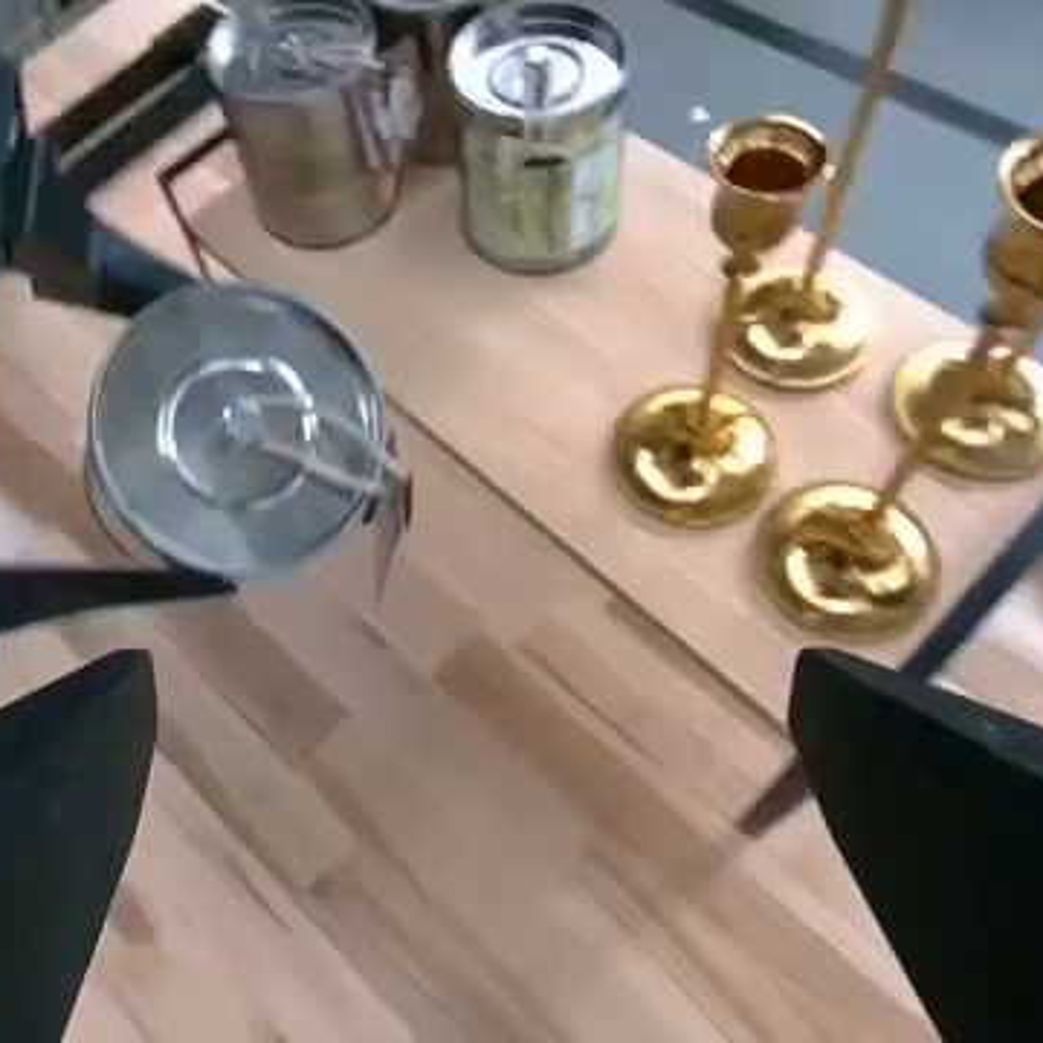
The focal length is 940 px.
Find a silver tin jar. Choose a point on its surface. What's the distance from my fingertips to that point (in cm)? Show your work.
Where the fingertips would meet: pixel (492, 684), depth ≈ 10.9 cm
Silver tin jar: pixel (537, 56), depth ≈ 38.7 cm
Ahead = object depth − fingertip depth = 38.7 − 10.9 = 27.8 cm
Right of the fingertips ≈ 4.6 cm
Down from the fingertips ≈ -21.2 cm
Straight-line distance = √(ahead² + right² + down²) = √(27.8² + 4.6² + (-21.2)²) = 35.3 cm
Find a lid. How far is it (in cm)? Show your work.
Position in the image: (233, 366)
Opposite edges: (91, 431), (380, 431)
Apparent span = 380 − 91 = 289 px
Actual span ≈ 7.5 cm
Depth = focal length × actual span / apparent span = 940 × 7.5 / 289 = 24.4 cm
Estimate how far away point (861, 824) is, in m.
0.094
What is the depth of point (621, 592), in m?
0.378
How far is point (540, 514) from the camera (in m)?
0.394
